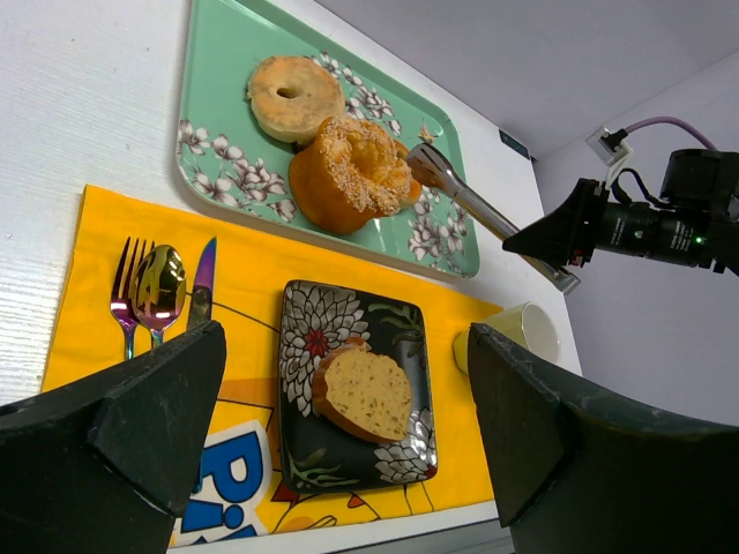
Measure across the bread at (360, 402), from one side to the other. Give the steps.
Real size ≈ 8.7 cm
Endpoints: (344, 428), (390, 357)
Size in the image = √((390 − 344)² + (428 − 357)²) = 85 px
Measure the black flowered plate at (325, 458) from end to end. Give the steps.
Real size ≈ 19.4 cm
Endpoints: (354, 290), (360, 489)
Size in the image = √((360 − 354)² + (489 − 290)²) = 199 px
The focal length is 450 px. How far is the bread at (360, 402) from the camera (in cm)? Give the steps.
Depth = focal length × real size / size in the image = 450 × 8.7 / 85 = 46.1 cm
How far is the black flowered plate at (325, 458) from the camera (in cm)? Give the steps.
Depth = focal length × real size / size in the image = 450 × 19.4 / 199 = 43.9 cm
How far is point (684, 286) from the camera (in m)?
0.767
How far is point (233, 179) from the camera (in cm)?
45.7
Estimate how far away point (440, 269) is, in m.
0.614
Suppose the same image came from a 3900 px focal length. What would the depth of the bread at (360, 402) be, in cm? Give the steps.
Depth = focal length × real size / size in the image = 3900 × 8.7 / 85 = 399.2 cm
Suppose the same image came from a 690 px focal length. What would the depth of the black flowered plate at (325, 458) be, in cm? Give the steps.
Depth = focal length × real size / size in the image = 690 × 19.4 / 199 = 67.3 cm
